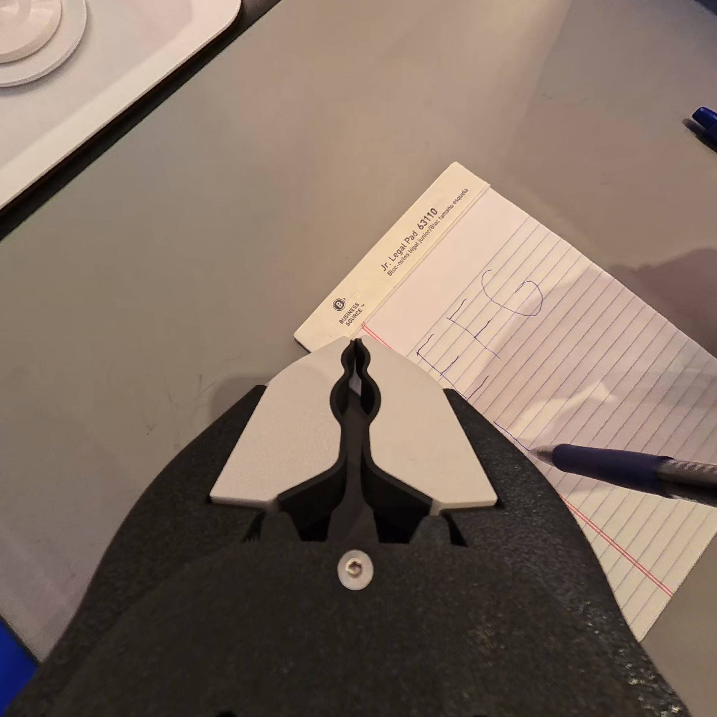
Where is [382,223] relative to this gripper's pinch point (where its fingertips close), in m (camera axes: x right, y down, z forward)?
(0.013, -0.063, 0.014)

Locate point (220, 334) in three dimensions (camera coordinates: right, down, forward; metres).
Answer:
(-0.069, -0.012, 0.150)

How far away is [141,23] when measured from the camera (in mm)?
172

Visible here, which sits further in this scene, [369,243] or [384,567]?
[369,243]

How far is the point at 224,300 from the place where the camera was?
0.501 feet

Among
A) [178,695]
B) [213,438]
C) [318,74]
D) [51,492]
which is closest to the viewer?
[178,695]

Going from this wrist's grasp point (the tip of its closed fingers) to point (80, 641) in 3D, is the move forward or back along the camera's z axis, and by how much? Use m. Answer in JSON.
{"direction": "back", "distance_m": 0.100}

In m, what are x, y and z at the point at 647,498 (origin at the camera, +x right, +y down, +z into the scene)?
(0.132, 0.064, 0.137)

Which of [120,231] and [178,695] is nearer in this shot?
[178,695]

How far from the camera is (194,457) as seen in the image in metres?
0.072

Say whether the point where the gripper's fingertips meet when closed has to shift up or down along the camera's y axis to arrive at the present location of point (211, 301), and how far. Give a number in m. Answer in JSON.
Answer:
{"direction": "up", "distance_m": 0.021}

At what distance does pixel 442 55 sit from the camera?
17.4 cm

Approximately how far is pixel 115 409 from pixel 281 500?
0.423 feet

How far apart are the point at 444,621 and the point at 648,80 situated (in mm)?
278

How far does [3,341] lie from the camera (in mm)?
149

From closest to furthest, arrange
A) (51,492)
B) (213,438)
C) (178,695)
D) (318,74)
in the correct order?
(178,695) → (213,438) → (51,492) → (318,74)

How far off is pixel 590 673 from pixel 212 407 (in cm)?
14.7

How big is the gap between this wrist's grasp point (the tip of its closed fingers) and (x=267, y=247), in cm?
6.9

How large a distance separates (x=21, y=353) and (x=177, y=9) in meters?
0.211

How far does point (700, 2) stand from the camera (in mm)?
178

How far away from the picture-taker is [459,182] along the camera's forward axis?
16.2cm

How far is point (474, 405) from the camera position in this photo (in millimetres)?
144

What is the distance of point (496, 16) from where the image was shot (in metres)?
0.177

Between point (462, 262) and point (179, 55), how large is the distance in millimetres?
196

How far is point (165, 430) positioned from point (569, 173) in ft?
0.807

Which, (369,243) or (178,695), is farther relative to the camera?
(369,243)

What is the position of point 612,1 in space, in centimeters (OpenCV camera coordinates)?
(15.0, -21.2, 17.8)
